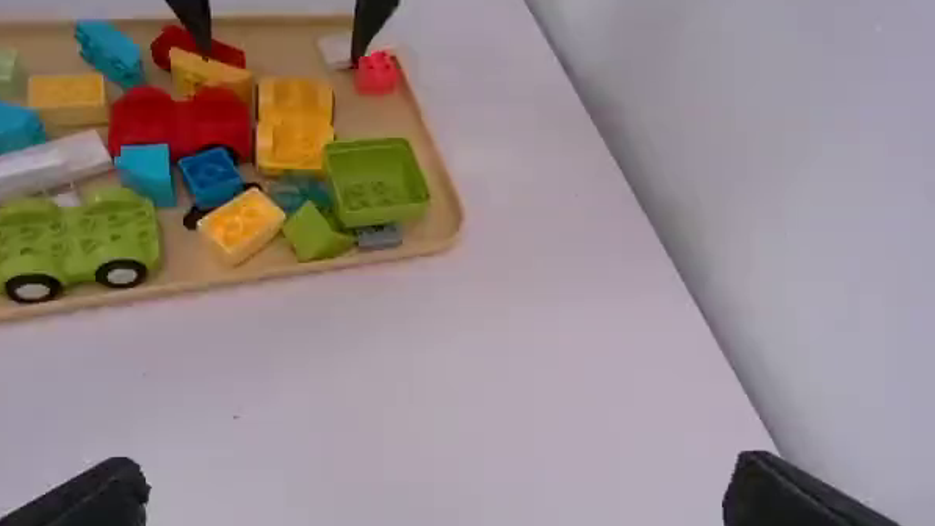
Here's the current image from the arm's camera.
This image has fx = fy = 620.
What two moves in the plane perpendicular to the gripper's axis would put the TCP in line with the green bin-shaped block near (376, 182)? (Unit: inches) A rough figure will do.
Move 2 in to the left and 3 in down.

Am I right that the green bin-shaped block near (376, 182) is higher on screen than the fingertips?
Yep.

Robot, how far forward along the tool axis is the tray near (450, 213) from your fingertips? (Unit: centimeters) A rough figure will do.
I'd say 37 cm.

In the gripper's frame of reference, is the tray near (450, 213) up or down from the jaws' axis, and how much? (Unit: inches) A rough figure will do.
The up/down offset of the tray near (450, 213) from the tool axis, in the end effector's frame, is 4 in down.

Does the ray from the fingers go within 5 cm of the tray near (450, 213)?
nope

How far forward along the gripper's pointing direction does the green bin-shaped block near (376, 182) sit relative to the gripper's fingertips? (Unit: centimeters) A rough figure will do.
Approx. 35 cm.

